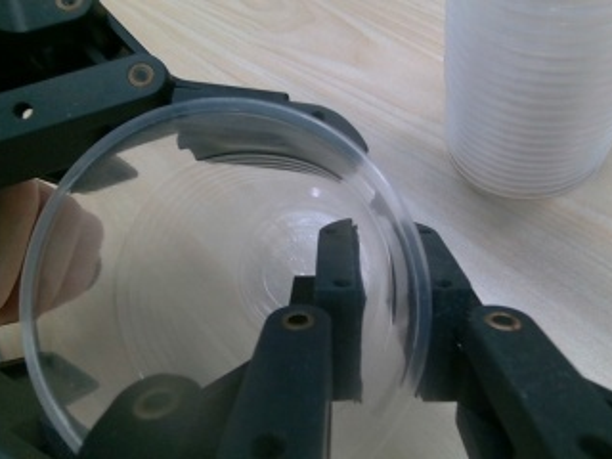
Operator: Does the point at 590,44 or the point at 588,211 sit farther from the camera?
Robot: The point at 588,211.
Operator: Does the point at 341,71 or the point at 502,314 sit farther from the camera?
Robot: The point at 341,71.
Operator: Does the point at 557,243 or the point at 505,79 sit farther from the camera?
Robot: The point at 557,243.
Operator: What's the camera's distance to the point at 389,85? Report lengths in inches.
Robot: 8.8 inches.
Operator: Compute the norm of the vector from the point at 389,85 to the point at 502,314. Report lengths in inches.
Robot: 7.1 inches.
